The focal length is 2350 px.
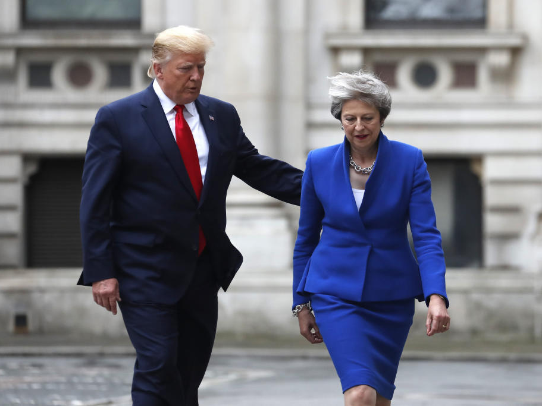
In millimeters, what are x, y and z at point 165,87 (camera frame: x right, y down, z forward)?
(-470, -512, 10422)

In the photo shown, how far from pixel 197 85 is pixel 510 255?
20324mm

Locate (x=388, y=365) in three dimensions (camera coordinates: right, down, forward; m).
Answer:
(0.49, 0.68, 9.79)

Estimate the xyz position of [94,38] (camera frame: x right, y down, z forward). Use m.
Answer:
(-2.30, -2.15, 30.72)

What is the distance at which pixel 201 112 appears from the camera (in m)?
10.7

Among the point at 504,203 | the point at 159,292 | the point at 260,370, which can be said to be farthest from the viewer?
the point at 504,203

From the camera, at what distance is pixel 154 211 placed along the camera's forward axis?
10.3m

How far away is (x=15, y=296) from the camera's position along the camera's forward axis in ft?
92.7

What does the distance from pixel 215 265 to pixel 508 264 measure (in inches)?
787

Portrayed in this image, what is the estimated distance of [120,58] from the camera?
102 feet

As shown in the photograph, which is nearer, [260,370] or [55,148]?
[260,370]

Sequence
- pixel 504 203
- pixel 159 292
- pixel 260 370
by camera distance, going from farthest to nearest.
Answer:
pixel 504 203 > pixel 260 370 > pixel 159 292

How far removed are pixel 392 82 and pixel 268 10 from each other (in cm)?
219

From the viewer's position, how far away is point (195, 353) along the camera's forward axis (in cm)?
1064

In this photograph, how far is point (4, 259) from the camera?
3109 centimetres

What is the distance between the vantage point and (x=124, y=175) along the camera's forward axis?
10.4 metres

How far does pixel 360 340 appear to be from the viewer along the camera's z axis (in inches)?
379

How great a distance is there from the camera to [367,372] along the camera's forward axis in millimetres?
9508

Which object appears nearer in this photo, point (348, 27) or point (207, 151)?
point (207, 151)

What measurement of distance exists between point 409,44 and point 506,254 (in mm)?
2976

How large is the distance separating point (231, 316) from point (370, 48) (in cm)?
475

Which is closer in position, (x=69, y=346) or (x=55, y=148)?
(x=69, y=346)

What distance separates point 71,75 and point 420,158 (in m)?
21.5
